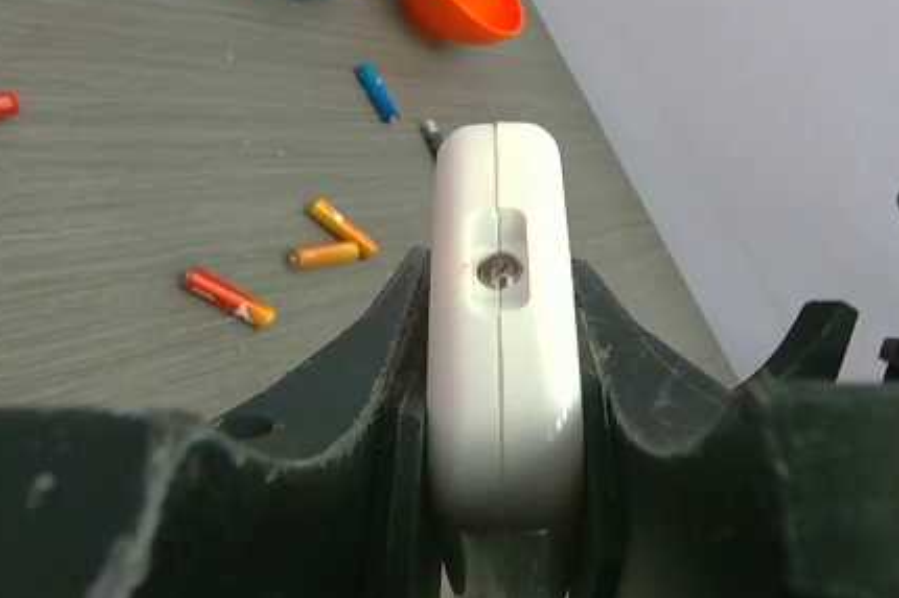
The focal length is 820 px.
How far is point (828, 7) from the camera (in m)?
0.734
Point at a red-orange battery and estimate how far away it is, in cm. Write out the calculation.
Pixel: (197, 279)
Edge pixels: (186, 274), (270, 321)
Apparent span = √((270 − 186)² + (321 − 274)²) = 96 px
Real span ≈ 4.2 cm
Depth = focal length × real span ÷ apparent span = 820 × 4.2 ÷ 96 = 35.9 cm
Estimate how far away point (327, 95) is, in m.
0.509
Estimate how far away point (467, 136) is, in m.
0.106
